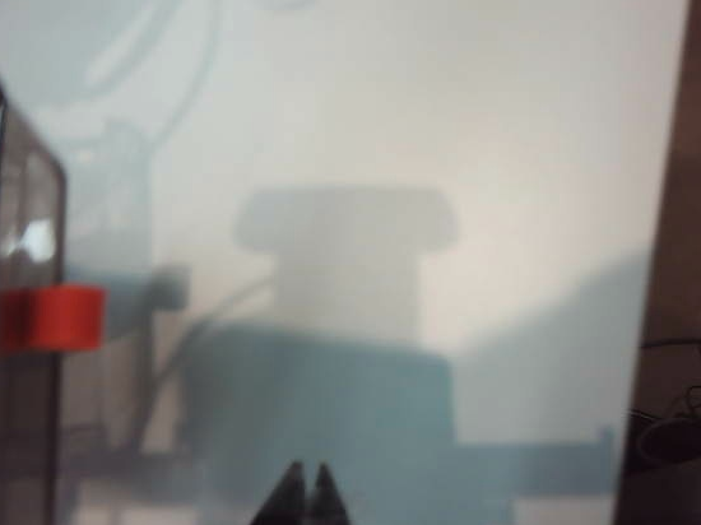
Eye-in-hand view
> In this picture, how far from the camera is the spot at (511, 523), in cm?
18.7 centimetres
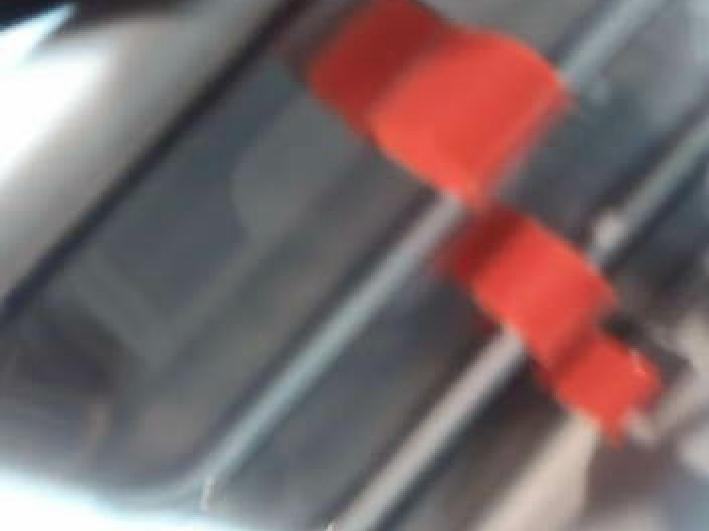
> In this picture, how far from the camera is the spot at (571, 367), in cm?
17.3 centimetres
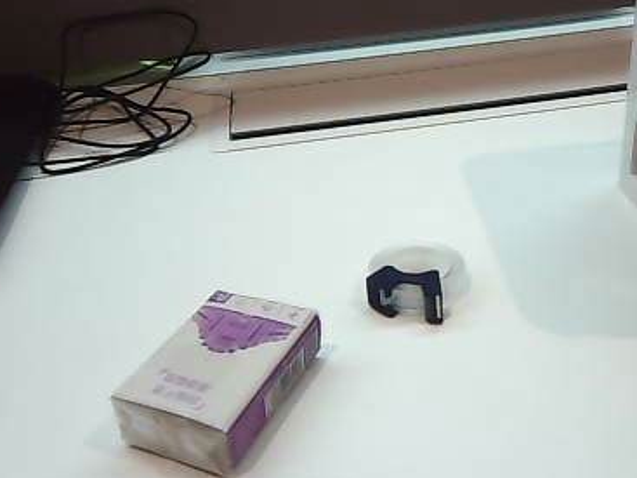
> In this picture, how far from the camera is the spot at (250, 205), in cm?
48.9 centimetres
